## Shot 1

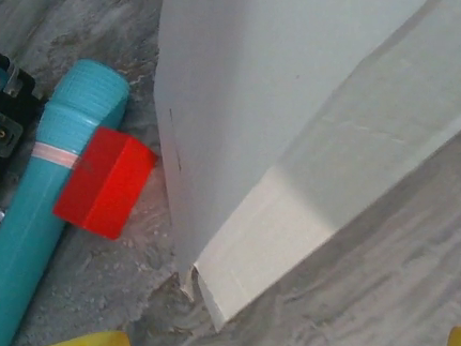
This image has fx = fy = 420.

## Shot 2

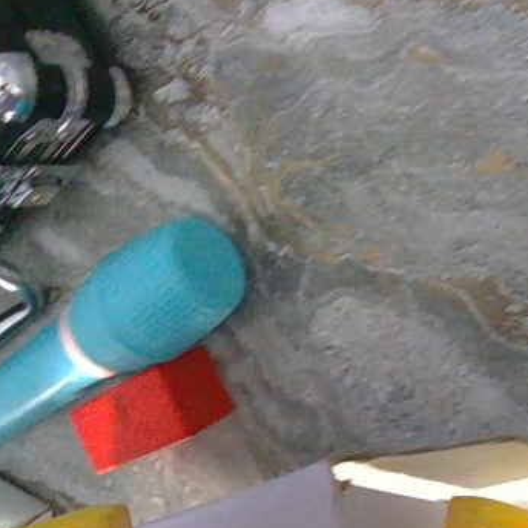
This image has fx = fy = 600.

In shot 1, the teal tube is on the left.
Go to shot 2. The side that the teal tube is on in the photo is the left.
